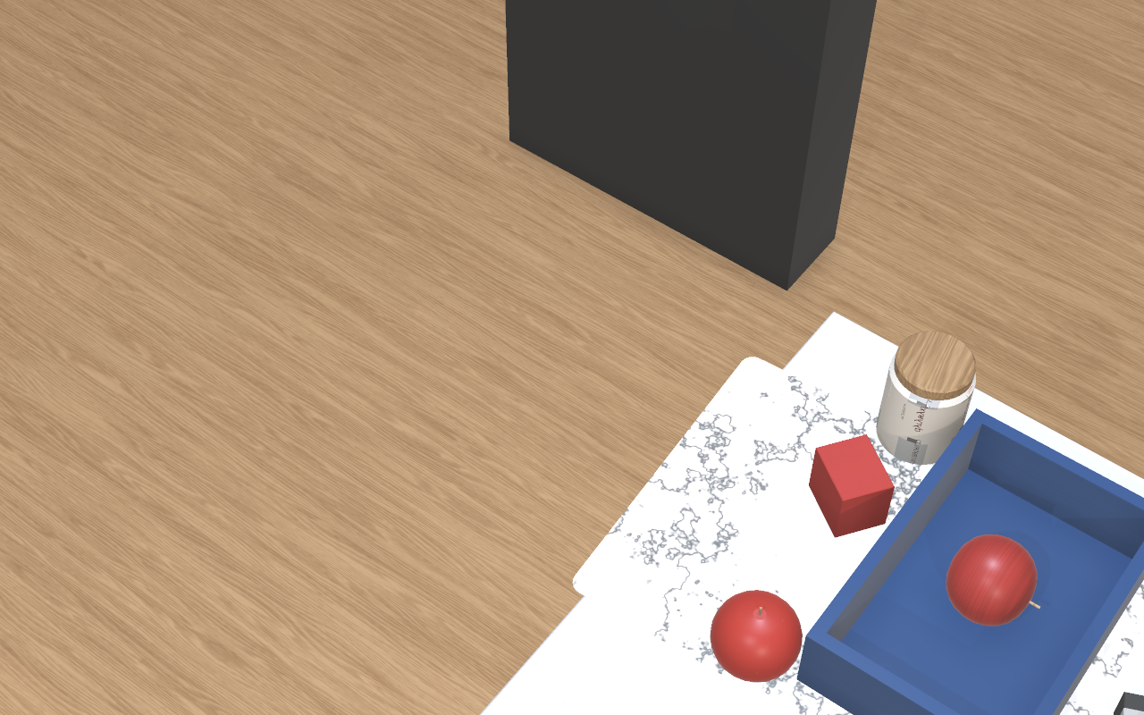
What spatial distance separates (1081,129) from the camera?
322.1cm

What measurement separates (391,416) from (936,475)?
1.36 meters

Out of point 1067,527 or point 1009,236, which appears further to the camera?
point 1009,236

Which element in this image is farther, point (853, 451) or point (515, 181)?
point (515, 181)

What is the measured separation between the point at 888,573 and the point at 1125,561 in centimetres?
22.1

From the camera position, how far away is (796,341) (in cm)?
289.9

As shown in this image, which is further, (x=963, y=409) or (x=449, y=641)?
(x=449, y=641)

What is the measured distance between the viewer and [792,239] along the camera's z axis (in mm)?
2868

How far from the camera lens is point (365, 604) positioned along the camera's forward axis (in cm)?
257.9

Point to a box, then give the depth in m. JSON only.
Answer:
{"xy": [851, 485], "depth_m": 1.592}

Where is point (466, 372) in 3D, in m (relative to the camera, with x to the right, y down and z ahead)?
(-0.170, 0.024, 2.855)

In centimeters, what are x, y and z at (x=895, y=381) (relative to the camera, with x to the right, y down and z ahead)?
(29.9, 2.2, 162.3)

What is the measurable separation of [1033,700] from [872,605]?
16.0cm

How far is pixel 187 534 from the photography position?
265.5 cm

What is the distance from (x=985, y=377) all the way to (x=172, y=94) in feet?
5.12

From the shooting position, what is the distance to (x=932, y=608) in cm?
157.9

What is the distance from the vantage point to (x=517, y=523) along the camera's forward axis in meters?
2.67

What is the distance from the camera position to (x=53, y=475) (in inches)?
107.17
